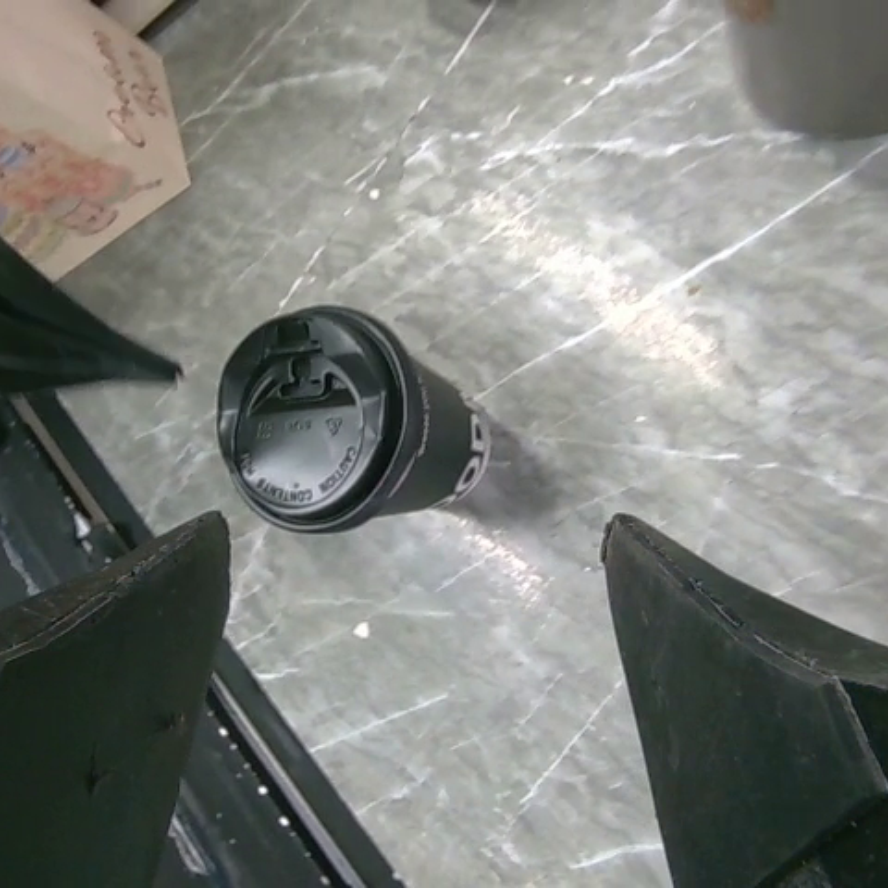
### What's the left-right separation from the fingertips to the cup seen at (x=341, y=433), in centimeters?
Left: 3.3cm.

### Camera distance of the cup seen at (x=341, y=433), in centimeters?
26.8cm.

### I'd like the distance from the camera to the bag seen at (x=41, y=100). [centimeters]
40.1cm.

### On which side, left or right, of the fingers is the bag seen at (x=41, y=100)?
Left.

